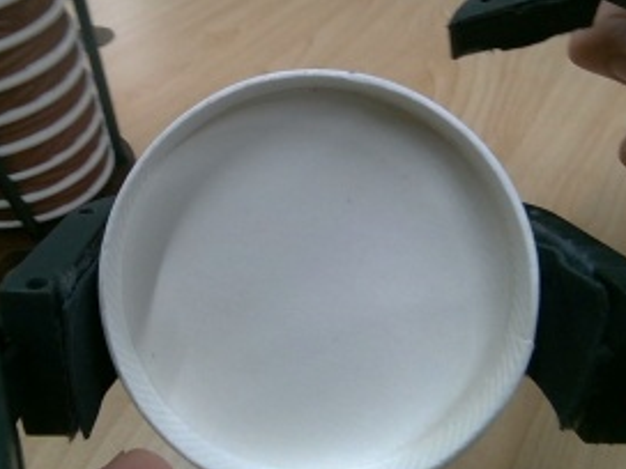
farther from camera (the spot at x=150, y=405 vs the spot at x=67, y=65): spot at x=67, y=65
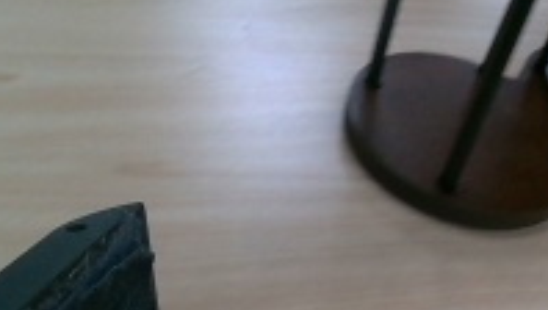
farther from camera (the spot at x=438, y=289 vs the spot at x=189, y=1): spot at x=189, y=1
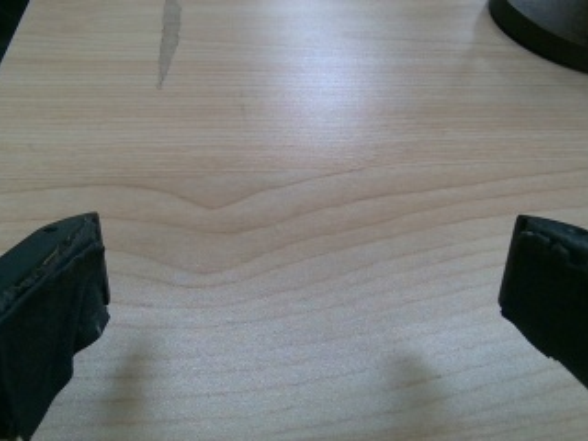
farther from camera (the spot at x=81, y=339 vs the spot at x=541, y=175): spot at x=541, y=175
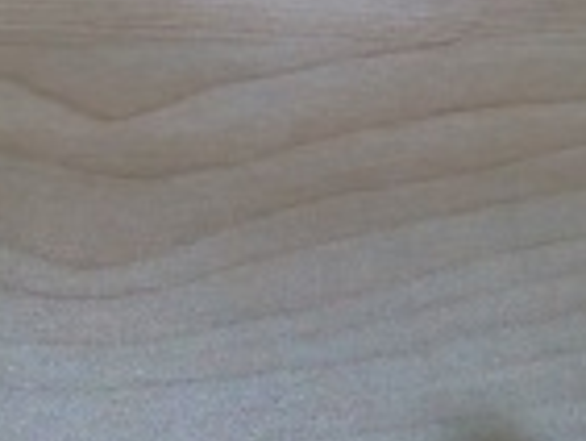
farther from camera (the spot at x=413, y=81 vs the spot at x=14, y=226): spot at x=413, y=81
